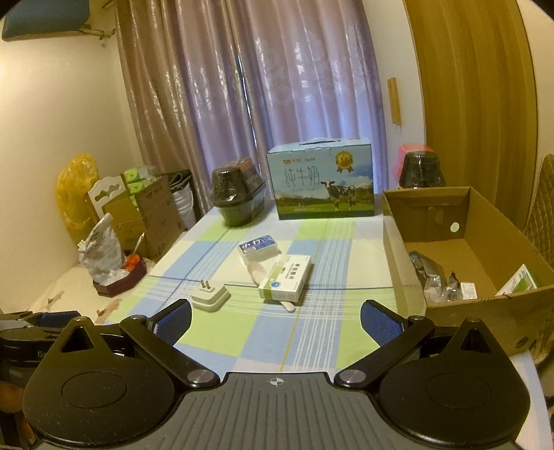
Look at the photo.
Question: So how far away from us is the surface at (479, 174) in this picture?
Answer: 67.0 centimetres

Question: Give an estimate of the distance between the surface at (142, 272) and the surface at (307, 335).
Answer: 104.5 centimetres

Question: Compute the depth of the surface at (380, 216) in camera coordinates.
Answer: 67.5 centimetres

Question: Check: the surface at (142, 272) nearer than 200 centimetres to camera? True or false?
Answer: true

